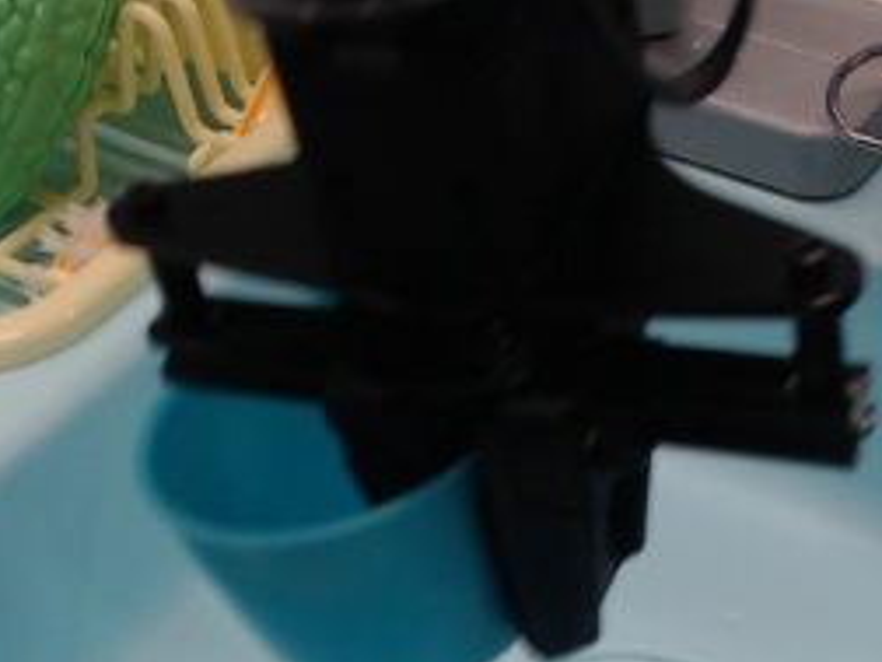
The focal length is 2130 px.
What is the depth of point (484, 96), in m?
0.24
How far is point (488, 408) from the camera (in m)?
0.28
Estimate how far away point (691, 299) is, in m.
0.25
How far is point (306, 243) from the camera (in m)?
0.27
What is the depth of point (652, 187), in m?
0.27
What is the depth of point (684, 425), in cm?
27.4
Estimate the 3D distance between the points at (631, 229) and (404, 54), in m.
0.04
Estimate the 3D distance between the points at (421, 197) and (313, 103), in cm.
1.7
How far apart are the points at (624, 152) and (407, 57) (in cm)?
4.7
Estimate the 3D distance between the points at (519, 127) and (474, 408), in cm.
4.9
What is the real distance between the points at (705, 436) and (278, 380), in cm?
6.2
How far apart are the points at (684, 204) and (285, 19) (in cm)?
6.0
